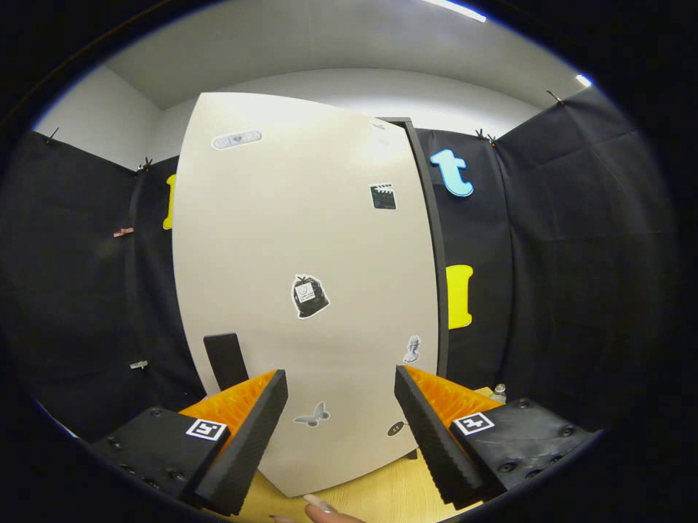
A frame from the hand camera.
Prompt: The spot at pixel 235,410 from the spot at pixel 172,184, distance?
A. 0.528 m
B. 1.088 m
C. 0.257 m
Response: B. 1.088 m

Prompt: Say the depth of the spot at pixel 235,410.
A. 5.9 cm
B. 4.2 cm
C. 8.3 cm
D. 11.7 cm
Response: C. 8.3 cm

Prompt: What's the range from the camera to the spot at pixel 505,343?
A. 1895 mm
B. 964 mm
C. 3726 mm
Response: B. 964 mm

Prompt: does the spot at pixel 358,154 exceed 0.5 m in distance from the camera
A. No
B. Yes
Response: A. No

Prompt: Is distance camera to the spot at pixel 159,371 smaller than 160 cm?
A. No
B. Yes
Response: B. Yes

